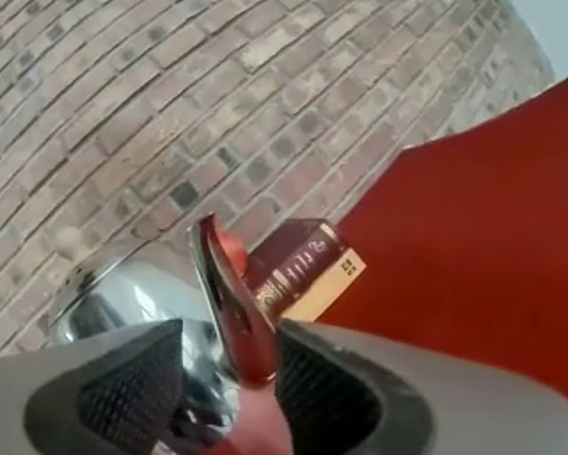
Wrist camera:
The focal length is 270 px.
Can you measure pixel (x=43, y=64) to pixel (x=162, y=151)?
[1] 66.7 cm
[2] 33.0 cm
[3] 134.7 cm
[2]
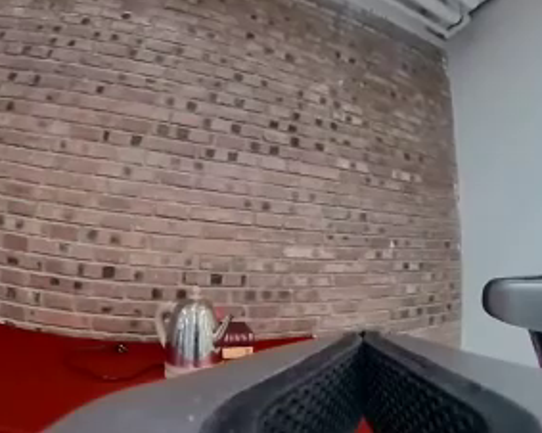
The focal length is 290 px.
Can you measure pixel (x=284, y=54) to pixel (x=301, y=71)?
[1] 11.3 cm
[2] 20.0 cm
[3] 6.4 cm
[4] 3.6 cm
[1]
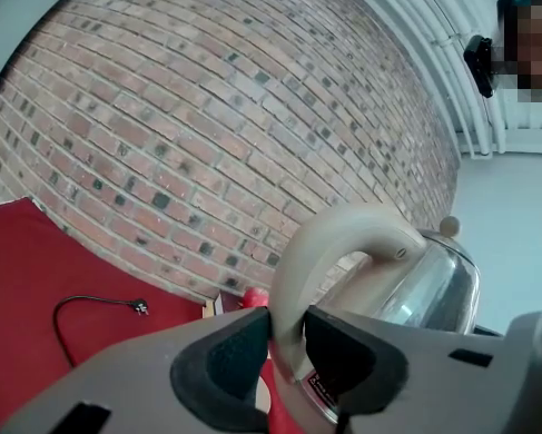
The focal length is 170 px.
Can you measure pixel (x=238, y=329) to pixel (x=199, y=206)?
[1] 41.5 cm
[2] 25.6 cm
[1]
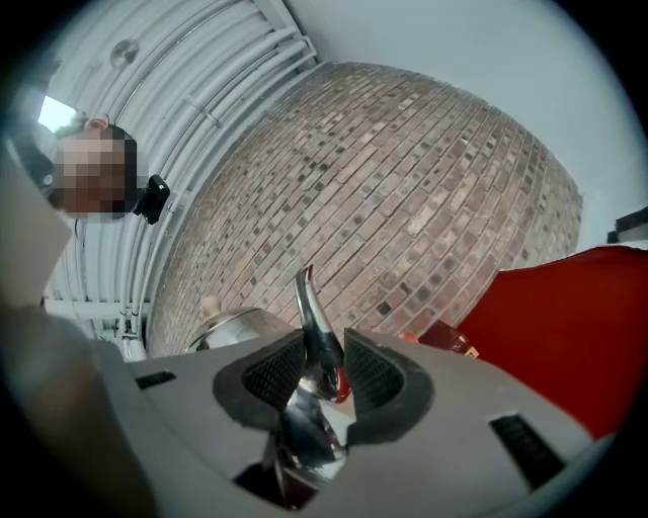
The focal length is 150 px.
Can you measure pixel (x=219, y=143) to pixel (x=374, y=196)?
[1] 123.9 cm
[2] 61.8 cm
[1]
